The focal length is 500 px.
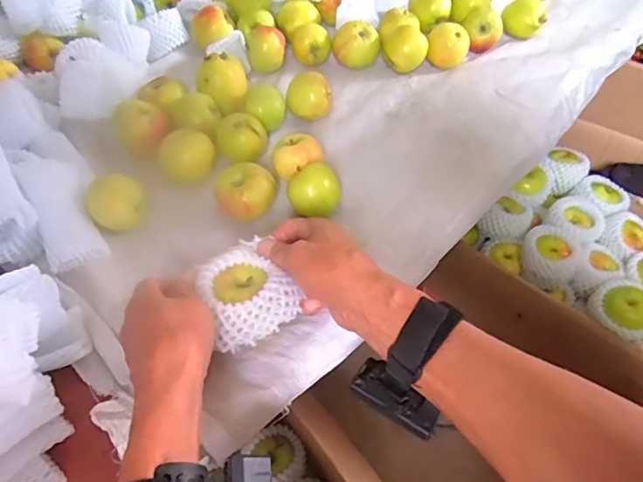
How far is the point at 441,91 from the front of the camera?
703 mm

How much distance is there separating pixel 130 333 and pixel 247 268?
0.113m

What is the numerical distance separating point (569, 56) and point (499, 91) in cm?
13.0

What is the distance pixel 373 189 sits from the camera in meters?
0.584

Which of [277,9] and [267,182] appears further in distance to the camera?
[277,9]

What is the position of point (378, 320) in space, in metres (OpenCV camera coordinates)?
(0.042, 0.058, 0.366)

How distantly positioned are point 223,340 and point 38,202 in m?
0.258

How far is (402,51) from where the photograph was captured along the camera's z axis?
0.719 metres

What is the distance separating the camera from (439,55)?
0.721m

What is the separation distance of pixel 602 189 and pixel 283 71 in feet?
1.727

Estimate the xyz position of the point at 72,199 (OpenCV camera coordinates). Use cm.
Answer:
(-26.3, -4.4, 53.0)

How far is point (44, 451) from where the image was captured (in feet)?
1.262

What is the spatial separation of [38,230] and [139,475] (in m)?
0.325

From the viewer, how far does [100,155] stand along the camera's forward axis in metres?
0.633

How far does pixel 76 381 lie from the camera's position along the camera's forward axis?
428 mm

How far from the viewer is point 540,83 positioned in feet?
2.290

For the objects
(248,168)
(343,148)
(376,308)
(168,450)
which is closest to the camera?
(168,450)

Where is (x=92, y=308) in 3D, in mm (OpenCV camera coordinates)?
(-216, 64, 471)

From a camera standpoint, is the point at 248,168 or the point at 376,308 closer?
the point at 376,308

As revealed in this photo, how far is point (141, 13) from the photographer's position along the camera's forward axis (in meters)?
0.835

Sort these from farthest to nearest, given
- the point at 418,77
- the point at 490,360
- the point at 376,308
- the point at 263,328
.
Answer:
the point at 418,77 > the point at 263,328 > the point at 376,308 > the point at 490,360

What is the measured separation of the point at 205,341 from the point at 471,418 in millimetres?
192

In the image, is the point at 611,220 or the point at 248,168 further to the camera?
the point at 611,220
